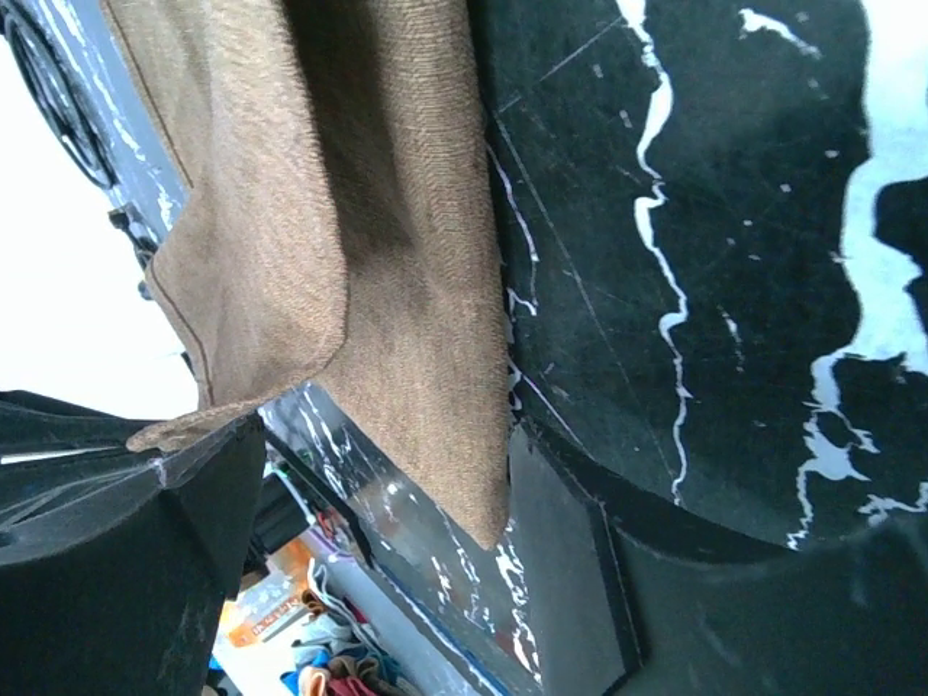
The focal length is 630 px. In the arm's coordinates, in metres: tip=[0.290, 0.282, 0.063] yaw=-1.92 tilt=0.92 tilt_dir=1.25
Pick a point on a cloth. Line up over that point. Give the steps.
Cloth: at (322, 274)
Going straight down, the gripper lands at: (496, 354)
Gap right in the picture ≈ -0.040 m
Gap up in the picture ≈ 0.013 m
Picture right, in the arm's axes = (cos(yaw), sin(yaw)) = (cos(-1.92), sin(-1.92)) = (-0.342, -0.940)
Picture up, in the arm's axes = (-sin(yaw), cos(yaw)) = (0.940, -0.342)
Move = gap right × picture right + gap up × picture up = -0.040 × (-0.342, -0.940) + 0.013 × (0.940, -0.342) = (0.026, 0.033) m
Target = tip + move = (0.290, 0.282) + (0.026, 0.033) = (0.316, 0.315) m
Distance to move = √(0.026² + 0.033²) = 0.042 m
Lined up before moving (within 0.02 m)? 0.042 ≥ 0.02, so no
